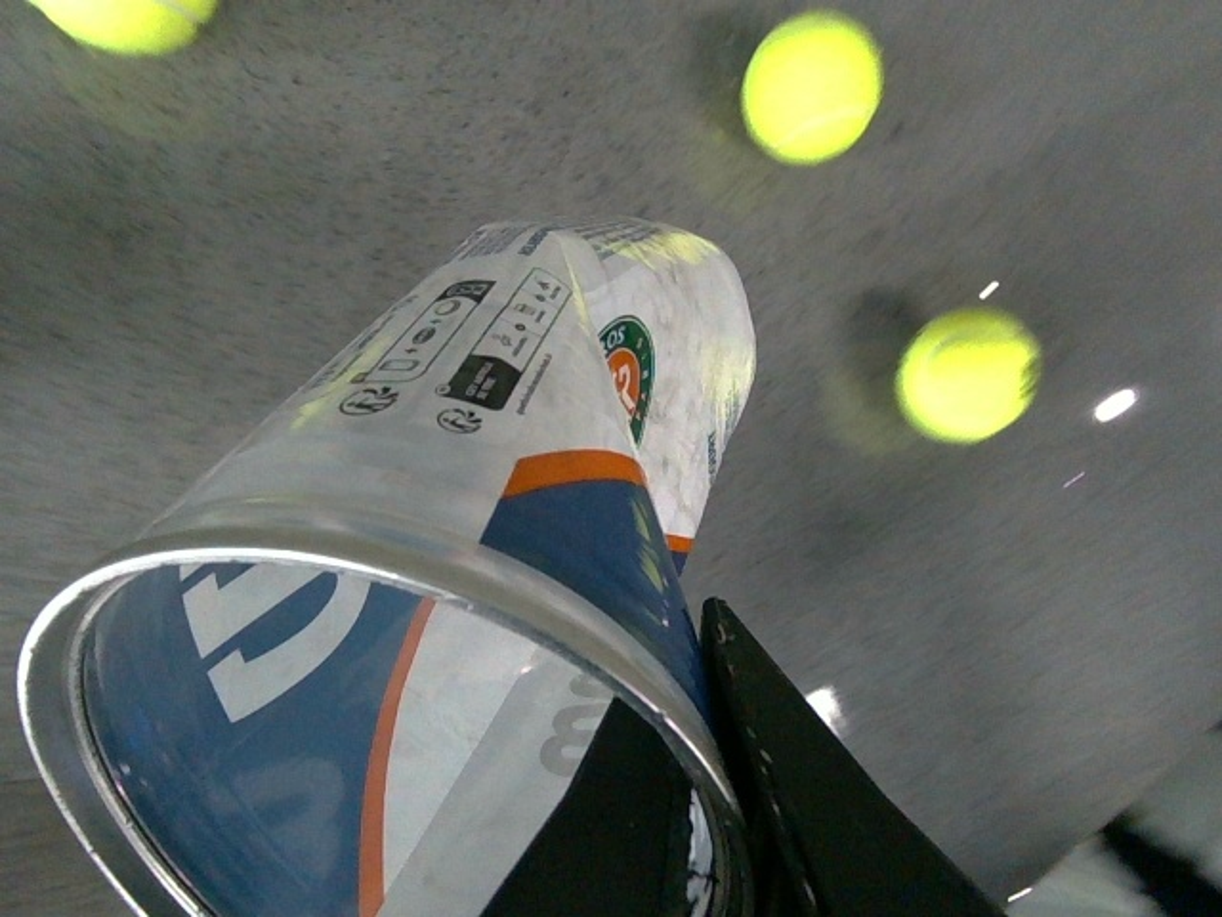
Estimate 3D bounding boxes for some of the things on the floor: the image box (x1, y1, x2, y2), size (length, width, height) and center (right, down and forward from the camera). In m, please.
1. yellow tennis ball: [741, 11, 884, 164], [0.060, 0.045, 0.067], [0.092, -0.175, 0.376] m
2. yellow tennis ball: [895, 308, 1041, 443], [0.065, 0.054, 0.066], [0.176, -0.041, 0.399] m

